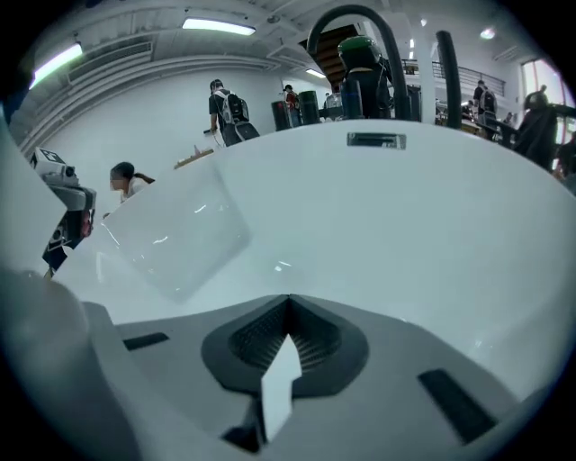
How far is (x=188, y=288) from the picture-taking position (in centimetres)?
53.0

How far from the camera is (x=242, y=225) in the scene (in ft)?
2.30

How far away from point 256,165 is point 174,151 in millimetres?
2758

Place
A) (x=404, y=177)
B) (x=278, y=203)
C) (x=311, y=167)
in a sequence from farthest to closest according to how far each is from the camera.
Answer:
1. (x=278, y=203)
2. (x=311, y=167)
3. (x=404, y=177)

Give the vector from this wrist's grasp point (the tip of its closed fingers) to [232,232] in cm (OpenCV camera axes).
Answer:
(-27.1, -2.9, 57.1)

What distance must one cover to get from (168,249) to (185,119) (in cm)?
293.3

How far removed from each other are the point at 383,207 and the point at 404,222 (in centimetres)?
5.2

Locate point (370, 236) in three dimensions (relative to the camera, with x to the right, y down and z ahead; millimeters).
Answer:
(195, 19, 284)

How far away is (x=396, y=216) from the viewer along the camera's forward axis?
0.23 meters

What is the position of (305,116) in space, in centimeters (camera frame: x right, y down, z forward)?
(5.0, -28.6, 28.8)

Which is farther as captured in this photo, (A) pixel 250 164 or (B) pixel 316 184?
(A) pixel 250 164

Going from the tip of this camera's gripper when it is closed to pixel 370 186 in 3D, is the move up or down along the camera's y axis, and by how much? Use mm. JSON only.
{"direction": "up", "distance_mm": 136}

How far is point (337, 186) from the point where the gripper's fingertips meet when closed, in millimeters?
266

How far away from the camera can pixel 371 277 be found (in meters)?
0.32

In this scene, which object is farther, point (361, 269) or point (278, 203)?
point (278, 203)

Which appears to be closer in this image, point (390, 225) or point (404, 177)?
point (404, 177)

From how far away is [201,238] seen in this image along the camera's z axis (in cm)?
58.4

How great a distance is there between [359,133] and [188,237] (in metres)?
0.71

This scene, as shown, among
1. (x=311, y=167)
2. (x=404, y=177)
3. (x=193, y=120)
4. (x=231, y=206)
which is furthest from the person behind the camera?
(x=193, y=120)

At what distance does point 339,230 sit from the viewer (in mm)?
337

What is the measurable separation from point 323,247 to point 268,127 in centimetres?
416.6

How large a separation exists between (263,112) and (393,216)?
4244 millimetres

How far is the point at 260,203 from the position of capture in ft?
1.74

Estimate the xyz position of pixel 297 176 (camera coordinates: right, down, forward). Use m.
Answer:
(0.031, -0.141, 0.353)

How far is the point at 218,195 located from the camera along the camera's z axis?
0.64 meters

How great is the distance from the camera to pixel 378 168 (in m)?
0.22

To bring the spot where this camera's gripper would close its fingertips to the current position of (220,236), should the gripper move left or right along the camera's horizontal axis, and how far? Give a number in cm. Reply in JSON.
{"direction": "left", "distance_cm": 32.4}
